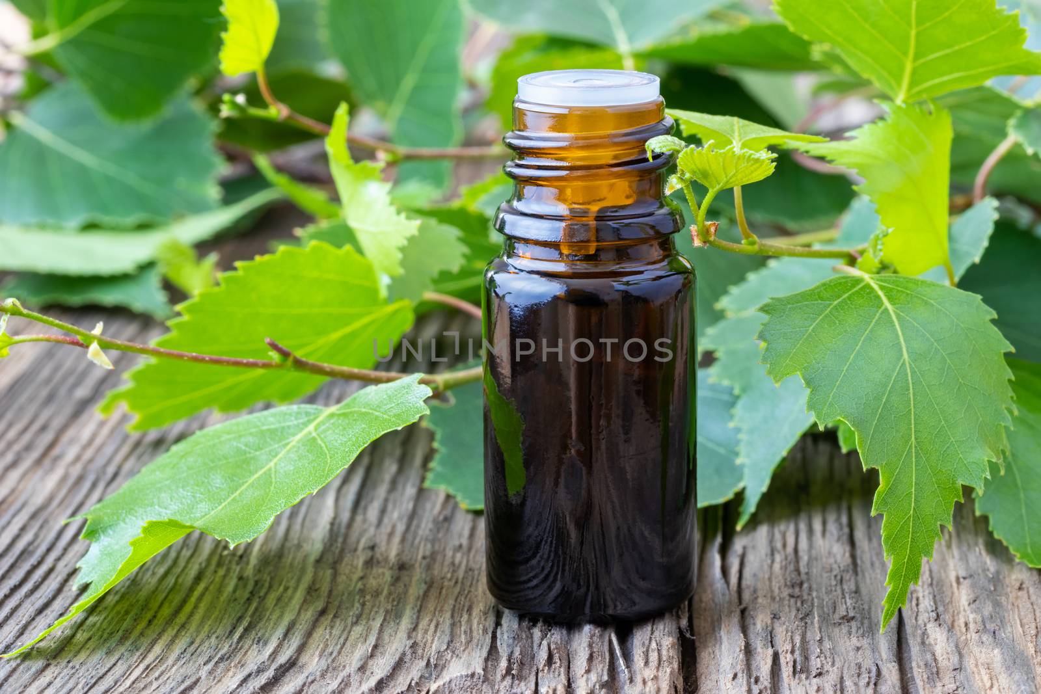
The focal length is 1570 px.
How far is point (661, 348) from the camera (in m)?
0.17
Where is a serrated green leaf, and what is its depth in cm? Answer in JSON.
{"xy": [900, 397], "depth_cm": 16.7}
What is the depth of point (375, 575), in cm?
19.1
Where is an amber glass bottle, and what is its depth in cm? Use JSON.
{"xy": [587, 361], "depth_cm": 16.7}
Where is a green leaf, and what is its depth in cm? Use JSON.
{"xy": [233, 480], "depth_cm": 18.2}
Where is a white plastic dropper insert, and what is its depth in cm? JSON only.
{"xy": [588, 88], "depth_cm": 16.1}
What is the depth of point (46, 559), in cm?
19.8
